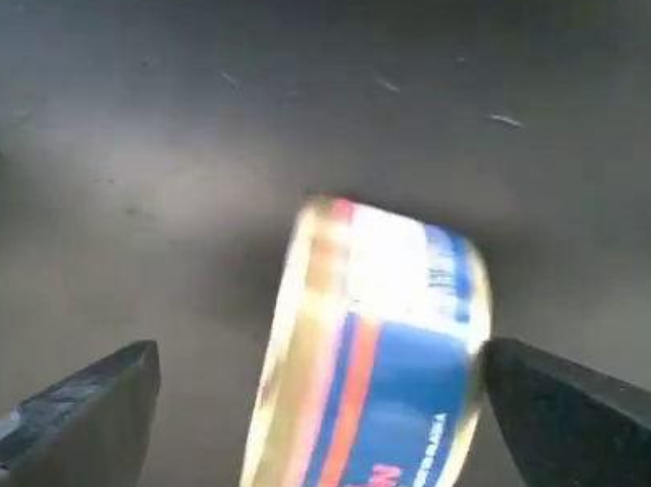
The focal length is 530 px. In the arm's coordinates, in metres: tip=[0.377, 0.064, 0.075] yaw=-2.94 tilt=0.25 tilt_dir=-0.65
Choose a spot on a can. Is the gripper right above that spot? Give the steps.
Can: at (375, 375)
Going straight down, the gripper lands at: (328, 359)
Gap right in the picture ≈ 0.009 m
Gap up in the picture ≈ -0.002 m
Picture right, in the arm's axes = (cos(yaw), sin(yaw)) = (cos(-2.94), sin(-2.94)) = (-0.980, -0.200)
Picture up, in the arm's axes = (-sin(yaw), cos(yaw)) = (0.200, -0.980)
Move = gap right × picture right + gap up × picture up = 0.009 × (-0.980, -0.200) + (-0.002) × (0.200, -0.980) = (-0.009, 0.000) m
Goal = tip + move = (0.377, 0.064) + (-0.009, 0.000) = (0.368, 0.064) m
Length of the move = √((-0.009)² + 0.000²) = 0.009 m
Lined up (within 0.02 m)? 0.009 < 0.02, so yes
